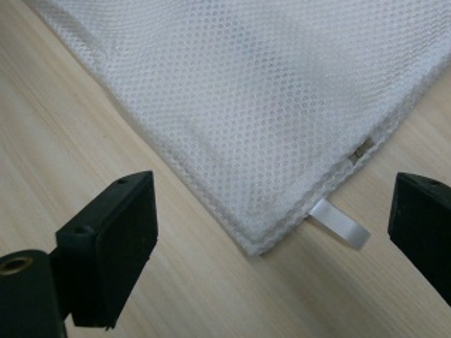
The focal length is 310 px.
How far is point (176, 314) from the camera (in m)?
0.158
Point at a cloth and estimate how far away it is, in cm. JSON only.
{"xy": [265, 88], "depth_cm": 17.6}
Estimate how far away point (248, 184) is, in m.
0.165
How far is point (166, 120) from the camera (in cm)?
17.8
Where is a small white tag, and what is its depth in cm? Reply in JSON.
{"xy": [325, 212], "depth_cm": 15.9}
